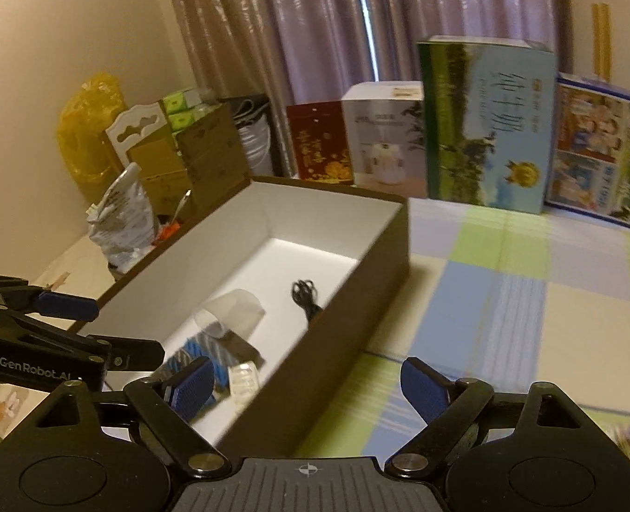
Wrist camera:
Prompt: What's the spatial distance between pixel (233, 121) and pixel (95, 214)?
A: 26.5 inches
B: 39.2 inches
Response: A

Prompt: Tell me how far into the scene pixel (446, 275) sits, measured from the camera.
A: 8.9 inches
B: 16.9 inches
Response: B

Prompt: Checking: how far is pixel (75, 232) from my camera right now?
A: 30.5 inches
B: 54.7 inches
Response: B

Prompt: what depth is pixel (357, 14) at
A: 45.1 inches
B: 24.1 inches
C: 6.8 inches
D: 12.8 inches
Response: A

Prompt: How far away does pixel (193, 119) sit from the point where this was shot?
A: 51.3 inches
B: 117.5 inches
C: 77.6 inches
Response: A

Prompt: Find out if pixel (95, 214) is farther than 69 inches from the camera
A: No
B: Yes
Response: A

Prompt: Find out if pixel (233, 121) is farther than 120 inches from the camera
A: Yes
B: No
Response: B

